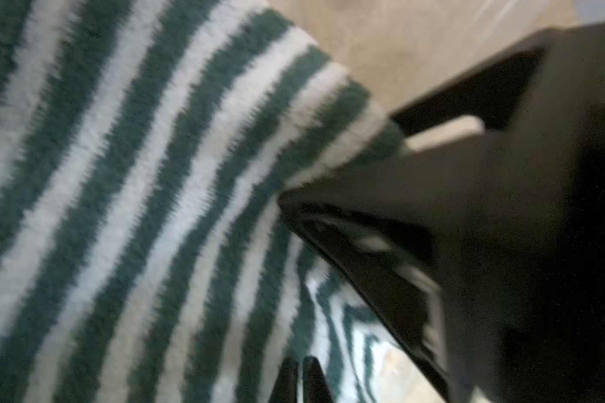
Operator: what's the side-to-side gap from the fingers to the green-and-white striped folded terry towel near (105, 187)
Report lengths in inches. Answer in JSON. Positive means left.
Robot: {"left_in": 2.4}
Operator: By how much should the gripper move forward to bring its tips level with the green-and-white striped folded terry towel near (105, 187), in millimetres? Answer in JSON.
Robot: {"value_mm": 20}
